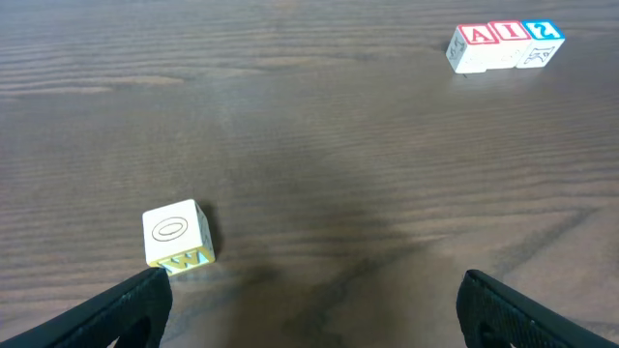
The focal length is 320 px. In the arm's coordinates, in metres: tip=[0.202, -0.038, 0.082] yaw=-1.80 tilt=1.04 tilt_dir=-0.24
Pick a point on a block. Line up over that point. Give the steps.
Block: at (177, 233)
Going straight down, the gripper lands at: (306, 329)
Offset right in the picture ~ -0.071 m
Offset up in the picture ~ 0.042 m
Picture right, in the arm's axes = (cos(yaw), sin(yaw)) = (cos(-1.80), sin(-1.80)) = (-0.227, -0.974)
Picture up, in the arm's axes = (-sin(yaw), cos(yaw)) = (0.974, -0.227)
Move = offset right * picture right + offset up * picture up = -0.071 * (-0.227, -0.974) + 0.042 * (0.974, -0.227) = (0.057, 0.060) m
Target = tip + move = (0.202, -0.038) + (0.057, 0.060) = (0.259, 0.022) m
Length of the move = sqrt(0.057**2 + 0.060**2) = 0.083 m
Lined up before moving (within 0.02 m)? 0.083 >= 0.02, so no
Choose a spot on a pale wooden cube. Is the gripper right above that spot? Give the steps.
Pale wooden cube: at (471, 49)
Going straight down, the gripper lands at: (306, 329)
Offset right in the picture ~ 0.139 m
Offset up in the picture ~ 0.215 m
Picture right, in the arm's axes = (cos(yaw), sin(yaw)) = (cos(-1.80), sin(-1.80)) = (-0.227, -0.974)
Picture up, in the arm's axes = (-sin(yaw), cos(yaw)) = (0.974, -0.227)
Move = offset right * picture right + offset up * picture up = 0.139 * (-0.227, -0.974) + 0.215 * (0.974, -0.227) = (0.178, -0.184) m
Target = tip + move = (0.202, -0.038) + (0.178, -0.184) = (0.380, -0.222) m
Length of the move = sqrt(0.178**2 + (-0.184)**2) = 0.256 m
Lined up (within 0.02 m)? 0.256 >= 0.02, so no
